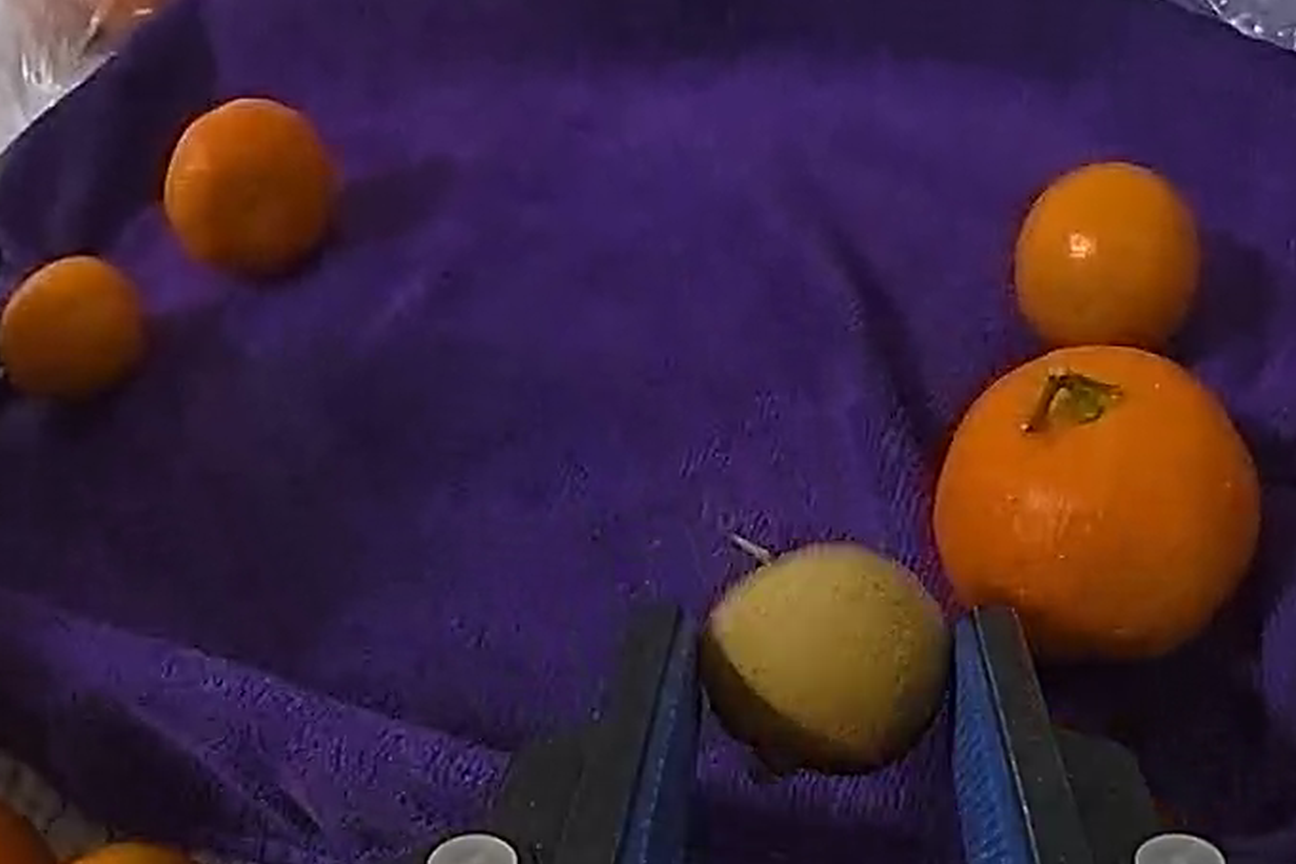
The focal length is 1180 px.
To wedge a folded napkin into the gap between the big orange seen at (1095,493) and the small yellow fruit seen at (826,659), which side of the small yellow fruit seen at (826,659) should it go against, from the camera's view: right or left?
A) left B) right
B
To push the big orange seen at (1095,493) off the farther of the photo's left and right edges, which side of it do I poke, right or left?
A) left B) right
B
